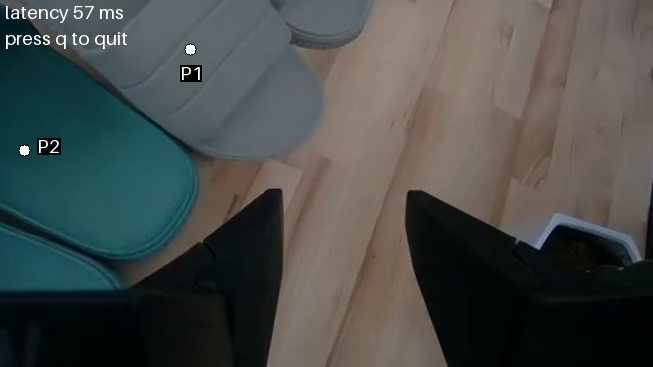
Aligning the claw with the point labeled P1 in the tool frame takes 0.075 m to the left and 0.026 m up.
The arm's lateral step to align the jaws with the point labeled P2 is 0.169 m to the left.
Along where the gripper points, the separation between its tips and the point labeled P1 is 0.134 m.
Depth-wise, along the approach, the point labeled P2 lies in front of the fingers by 0.116 m.
